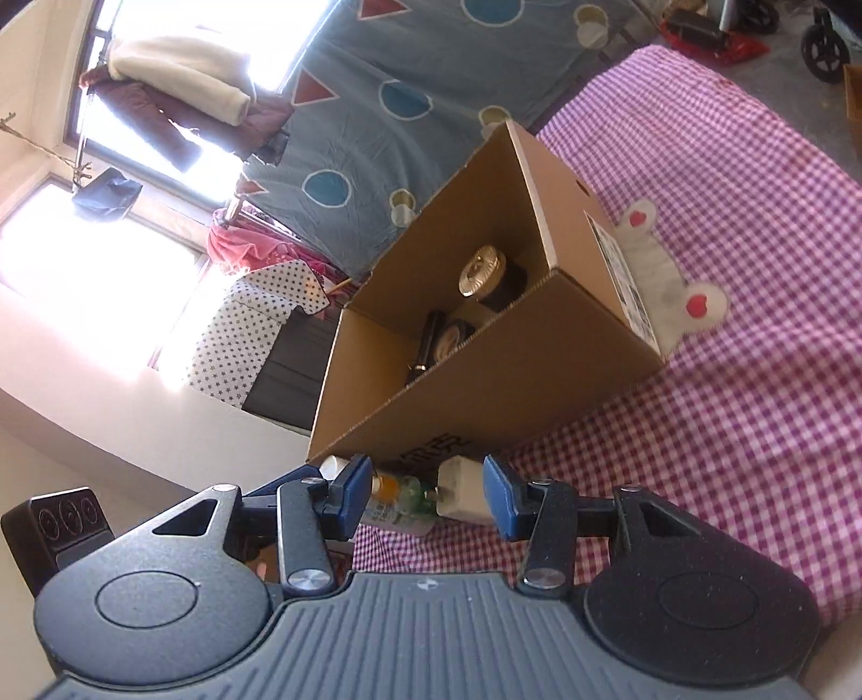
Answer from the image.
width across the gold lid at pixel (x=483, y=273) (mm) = 54
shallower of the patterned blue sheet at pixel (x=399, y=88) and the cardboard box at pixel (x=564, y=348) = cardboard box
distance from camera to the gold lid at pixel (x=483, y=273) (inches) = 14.1
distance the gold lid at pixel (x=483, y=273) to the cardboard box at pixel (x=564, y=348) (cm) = 17.5
